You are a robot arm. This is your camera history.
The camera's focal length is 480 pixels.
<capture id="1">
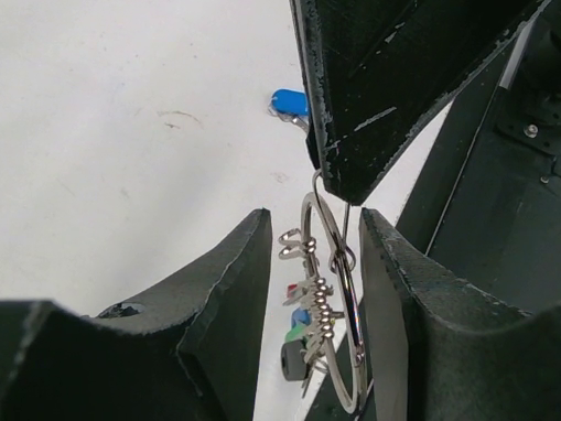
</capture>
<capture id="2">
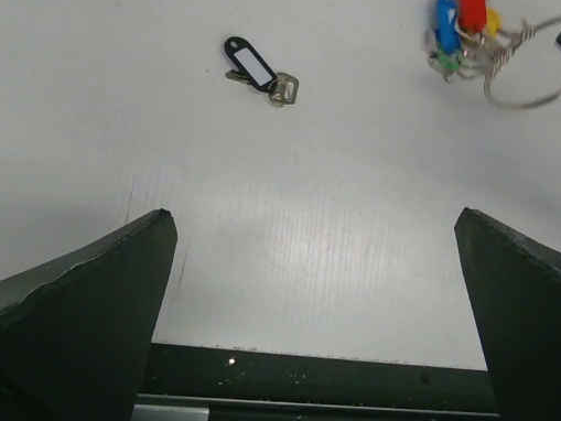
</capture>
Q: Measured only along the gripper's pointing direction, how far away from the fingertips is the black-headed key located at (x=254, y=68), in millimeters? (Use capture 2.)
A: 187 millimeters
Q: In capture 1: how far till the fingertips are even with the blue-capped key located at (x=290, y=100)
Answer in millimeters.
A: 267 millimeters
